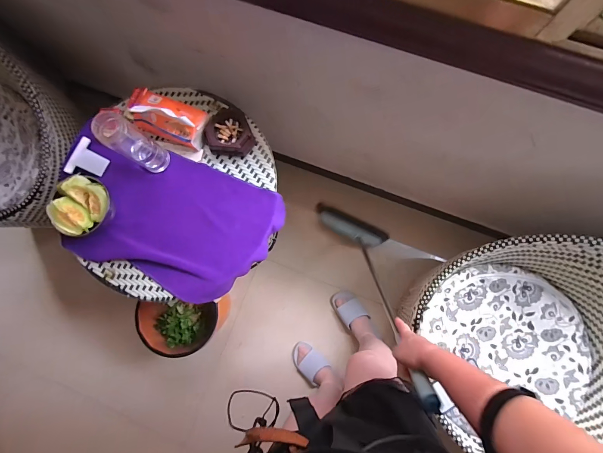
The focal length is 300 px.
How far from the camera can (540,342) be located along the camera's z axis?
34.29 inches

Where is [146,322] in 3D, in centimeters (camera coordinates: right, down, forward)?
(-53.5, 33.2, 104.5)

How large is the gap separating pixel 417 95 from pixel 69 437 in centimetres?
208.4

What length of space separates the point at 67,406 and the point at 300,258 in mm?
1325

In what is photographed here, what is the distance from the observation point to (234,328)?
1311mm

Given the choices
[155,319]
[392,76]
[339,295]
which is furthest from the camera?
[339,295]

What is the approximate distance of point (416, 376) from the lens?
0.499 metres

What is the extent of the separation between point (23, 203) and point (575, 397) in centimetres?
175.0

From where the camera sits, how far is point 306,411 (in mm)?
445

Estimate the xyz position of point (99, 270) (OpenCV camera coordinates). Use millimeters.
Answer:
(-517, 112, 774)

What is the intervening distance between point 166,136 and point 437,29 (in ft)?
2.152

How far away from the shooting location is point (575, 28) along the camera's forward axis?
0.421m

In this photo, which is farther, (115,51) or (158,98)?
(115,51)

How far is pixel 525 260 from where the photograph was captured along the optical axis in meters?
0.832

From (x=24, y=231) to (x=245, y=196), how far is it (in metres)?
1.260

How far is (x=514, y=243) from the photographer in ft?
2.628

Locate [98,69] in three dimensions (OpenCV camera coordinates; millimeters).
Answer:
(-852, -660, 1275)

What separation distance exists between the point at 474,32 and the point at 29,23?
1.556m

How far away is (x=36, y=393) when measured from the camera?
1397mm

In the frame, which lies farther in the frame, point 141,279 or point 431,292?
point 431,292

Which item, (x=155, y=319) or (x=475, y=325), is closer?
(x=475, y=325)

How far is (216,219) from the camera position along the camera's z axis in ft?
2.511

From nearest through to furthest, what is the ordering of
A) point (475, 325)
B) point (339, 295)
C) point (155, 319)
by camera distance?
point (475, 325)
point (155, 319)
point (339, 295)
